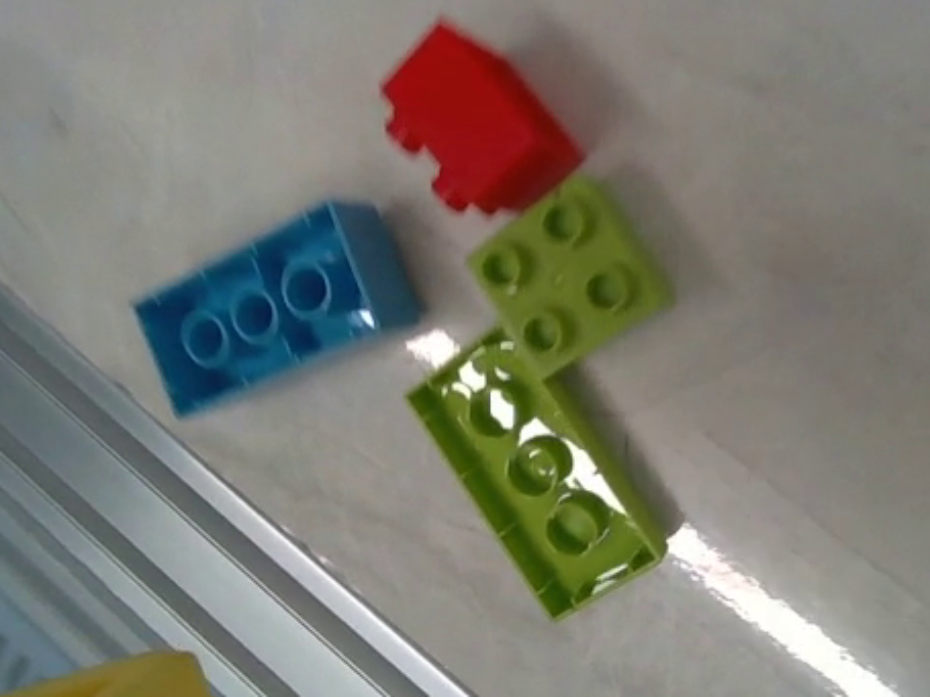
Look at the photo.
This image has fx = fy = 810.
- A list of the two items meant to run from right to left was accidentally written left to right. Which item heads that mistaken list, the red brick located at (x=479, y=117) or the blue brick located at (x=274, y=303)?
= the blue brick
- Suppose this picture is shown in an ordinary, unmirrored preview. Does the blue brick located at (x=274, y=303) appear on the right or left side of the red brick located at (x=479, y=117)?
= left
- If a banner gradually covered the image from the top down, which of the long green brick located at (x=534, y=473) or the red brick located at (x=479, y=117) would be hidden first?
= the red brick
